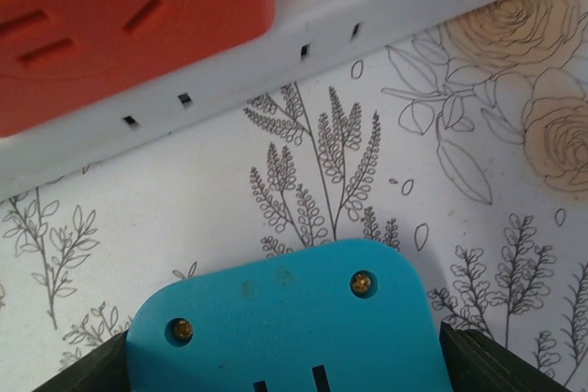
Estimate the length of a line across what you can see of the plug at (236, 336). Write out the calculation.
Physical span: about 6.4 cm
Opposite edges: (127, 336), (437, 336)
Span in pixels = 437 - 127 = 310 px
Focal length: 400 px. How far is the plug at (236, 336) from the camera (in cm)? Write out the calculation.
Depth = focal length * physical span / span in pixels = 400 * 6.4 / 310 = 8.3 cm
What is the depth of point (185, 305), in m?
0.083
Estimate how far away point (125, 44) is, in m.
0.062
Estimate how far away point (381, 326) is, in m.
0.082
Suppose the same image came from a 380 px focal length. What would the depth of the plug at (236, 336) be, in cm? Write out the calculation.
Depth = focal length * physical span / span in pixels = 380 * 6.4 / 310 = 7.8 cm
